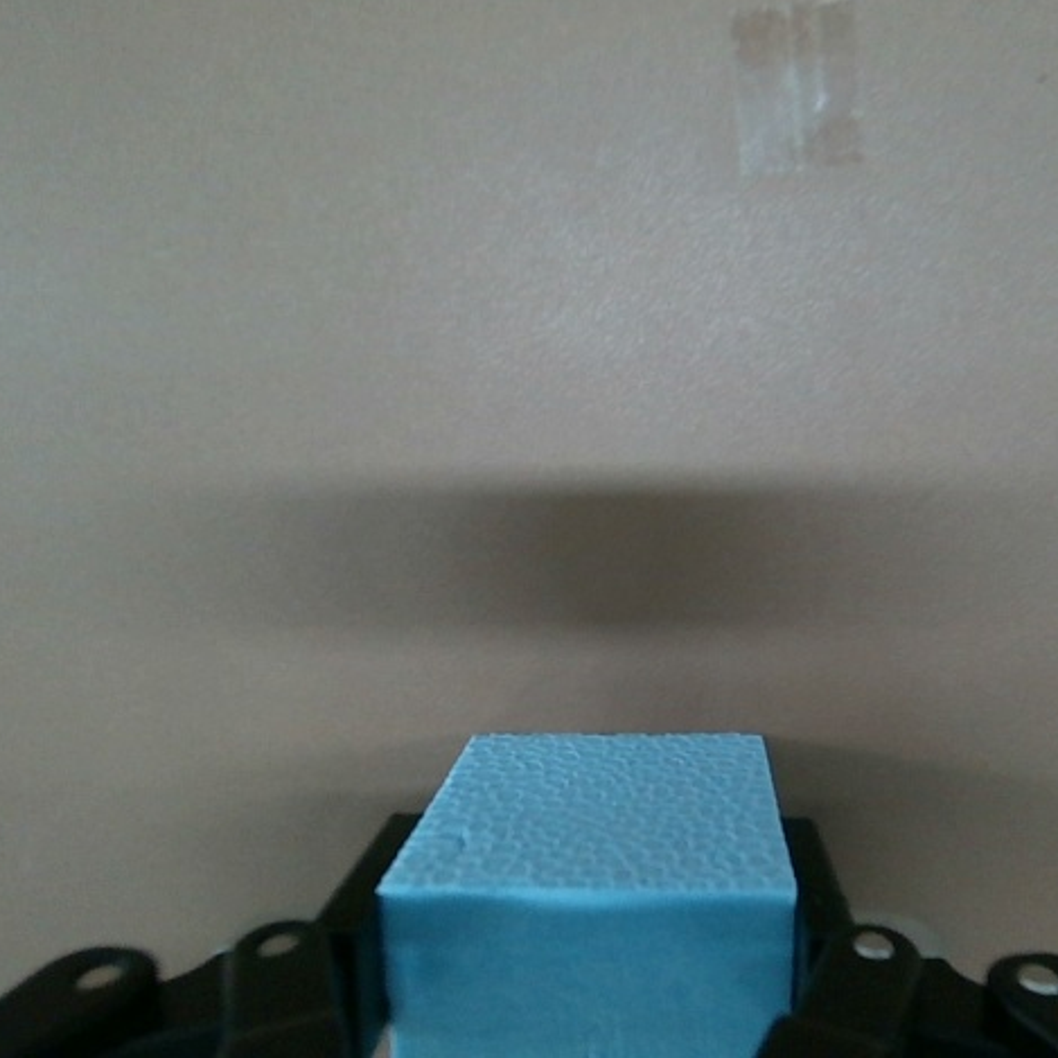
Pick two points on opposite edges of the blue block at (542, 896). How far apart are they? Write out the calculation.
Real size ≈ 5.9 cm
Edges: (380, 896), (795, 896)
Apparent size = 795 - 380 = 415 px
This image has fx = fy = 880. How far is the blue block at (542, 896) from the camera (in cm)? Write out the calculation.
Depth = focal length * real size / apparent size = 880 * 5.9 / 415 = 12.5 cm
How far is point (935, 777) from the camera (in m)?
0.178
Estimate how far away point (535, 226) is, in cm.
16.5
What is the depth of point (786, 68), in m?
0.160
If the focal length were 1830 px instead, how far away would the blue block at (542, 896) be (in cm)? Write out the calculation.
Depth = focal length * real size / apparent size = 1830 * 5.9 / 415 = 26.0 cm
